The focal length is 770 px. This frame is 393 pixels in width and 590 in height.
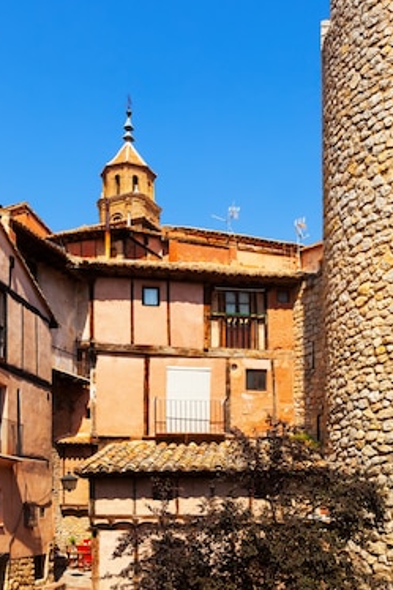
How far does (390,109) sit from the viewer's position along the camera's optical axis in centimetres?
1504

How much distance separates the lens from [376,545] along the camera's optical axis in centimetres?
1376

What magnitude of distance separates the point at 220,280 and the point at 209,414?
16.7 feet

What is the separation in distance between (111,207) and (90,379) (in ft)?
70.9

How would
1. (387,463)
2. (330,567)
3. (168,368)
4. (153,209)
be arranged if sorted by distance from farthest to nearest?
(153,209), (168,368), (387,463), (330,567)

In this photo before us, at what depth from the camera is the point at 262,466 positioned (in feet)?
40.7

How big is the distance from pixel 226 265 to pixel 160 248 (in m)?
4.28

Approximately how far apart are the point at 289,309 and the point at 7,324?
12.1 metres

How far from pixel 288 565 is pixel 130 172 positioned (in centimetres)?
4094

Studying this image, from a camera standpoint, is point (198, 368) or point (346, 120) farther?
point (198, 368)

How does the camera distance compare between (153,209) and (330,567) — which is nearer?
(330,567)

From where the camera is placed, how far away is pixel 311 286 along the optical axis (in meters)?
28.7

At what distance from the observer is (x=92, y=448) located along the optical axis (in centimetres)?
2803

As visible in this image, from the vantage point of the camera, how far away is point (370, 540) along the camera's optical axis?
527 inches

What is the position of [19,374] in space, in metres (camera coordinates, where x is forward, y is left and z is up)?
(22.15, 5.06, -2.30)

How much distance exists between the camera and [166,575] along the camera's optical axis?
11601mm

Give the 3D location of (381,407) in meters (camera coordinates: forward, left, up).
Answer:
(14.25, -3.48, -2.12)

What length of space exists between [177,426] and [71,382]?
4178 mm

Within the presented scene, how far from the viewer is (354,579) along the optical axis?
446 inches

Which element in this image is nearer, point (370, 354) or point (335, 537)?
point (335, 537)

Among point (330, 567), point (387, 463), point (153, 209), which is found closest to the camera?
point (330, 567)

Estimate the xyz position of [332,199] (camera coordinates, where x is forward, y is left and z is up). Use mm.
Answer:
(16548, -2902, 2026)

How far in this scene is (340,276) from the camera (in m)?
15.9
